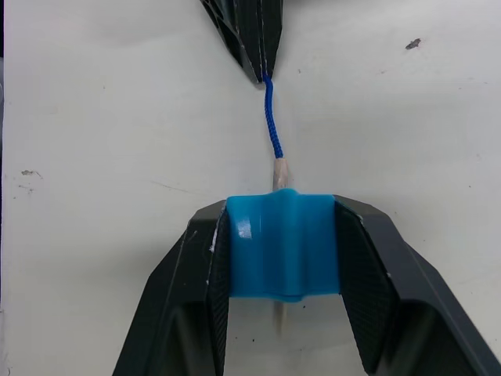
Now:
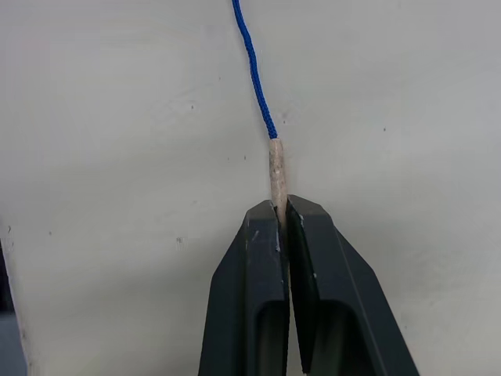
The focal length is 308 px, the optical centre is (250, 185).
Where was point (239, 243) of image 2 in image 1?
on the gripper
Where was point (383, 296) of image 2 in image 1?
on the gripper
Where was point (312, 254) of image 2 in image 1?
on the gripper
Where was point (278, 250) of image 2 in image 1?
on the gripper
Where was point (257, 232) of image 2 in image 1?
on the gripper
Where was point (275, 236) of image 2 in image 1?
on the gripper
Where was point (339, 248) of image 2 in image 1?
on the gripper
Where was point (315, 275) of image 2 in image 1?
on the gripper
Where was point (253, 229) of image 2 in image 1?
on the gripper
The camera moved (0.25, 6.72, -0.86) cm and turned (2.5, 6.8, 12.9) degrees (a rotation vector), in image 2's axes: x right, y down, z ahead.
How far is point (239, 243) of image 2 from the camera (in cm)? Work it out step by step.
Same point in image 1: it moves with the camera, so can't triangulate
Estimated depth: about 7.4 cm
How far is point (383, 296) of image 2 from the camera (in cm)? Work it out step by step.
Same point in image 1: it moves with the camera, so can't triangulate
Estimated depth: about 6.4 cm
